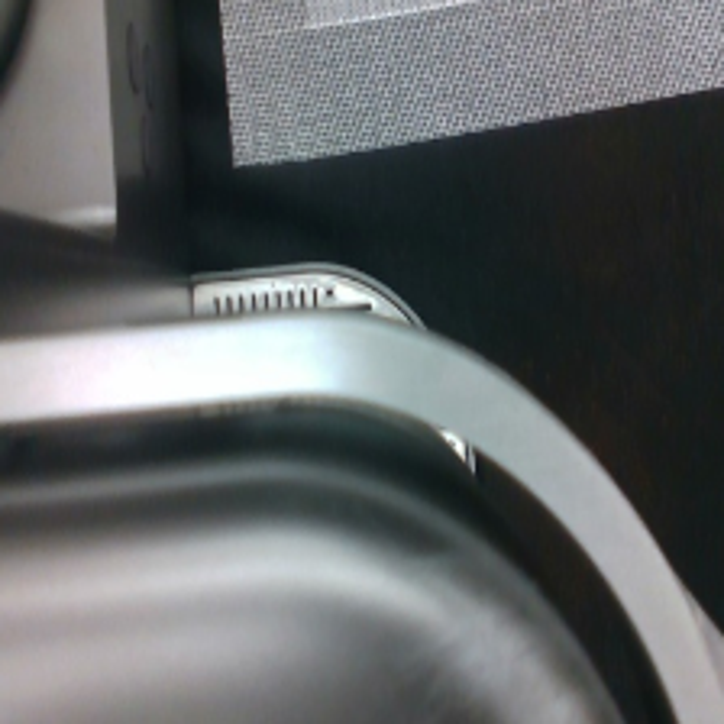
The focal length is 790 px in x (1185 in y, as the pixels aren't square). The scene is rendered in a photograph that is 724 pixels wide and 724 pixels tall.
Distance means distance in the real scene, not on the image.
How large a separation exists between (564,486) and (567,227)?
30.7 centimetres

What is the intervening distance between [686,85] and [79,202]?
0.957 feet

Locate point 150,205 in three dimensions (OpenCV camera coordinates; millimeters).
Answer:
(-85, -40, 302)

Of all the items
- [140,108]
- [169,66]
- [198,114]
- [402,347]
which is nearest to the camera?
[402,347]

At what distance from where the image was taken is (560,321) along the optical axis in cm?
39.7

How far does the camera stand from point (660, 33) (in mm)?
395

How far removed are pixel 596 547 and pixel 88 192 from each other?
199 millimetres

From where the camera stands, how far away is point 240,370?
10.3cm

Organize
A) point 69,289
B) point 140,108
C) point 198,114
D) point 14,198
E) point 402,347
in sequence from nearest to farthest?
1. point 402,347
2. point 69,289
3. point 14,198
4. point 140,108
5. point 198,114

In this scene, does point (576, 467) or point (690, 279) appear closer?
point (576, 467)

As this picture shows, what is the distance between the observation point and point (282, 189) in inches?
15.31

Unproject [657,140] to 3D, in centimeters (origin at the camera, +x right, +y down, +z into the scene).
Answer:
(14.1, -7.4, 39.7)

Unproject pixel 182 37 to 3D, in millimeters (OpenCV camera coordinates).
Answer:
(-92, -105, 384)

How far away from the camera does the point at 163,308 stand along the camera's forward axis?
31.8cm

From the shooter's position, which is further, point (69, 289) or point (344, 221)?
point (344, 221)

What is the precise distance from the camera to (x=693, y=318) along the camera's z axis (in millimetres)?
400

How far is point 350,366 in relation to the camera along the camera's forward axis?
0.337 ft

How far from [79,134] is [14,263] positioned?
0.267 feet

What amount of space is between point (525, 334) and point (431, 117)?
86 mm

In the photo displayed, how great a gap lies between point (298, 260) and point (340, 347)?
0.290m

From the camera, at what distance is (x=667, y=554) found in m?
0.403

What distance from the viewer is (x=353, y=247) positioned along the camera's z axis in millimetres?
391

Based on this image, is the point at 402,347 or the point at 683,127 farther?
the point at 683,127
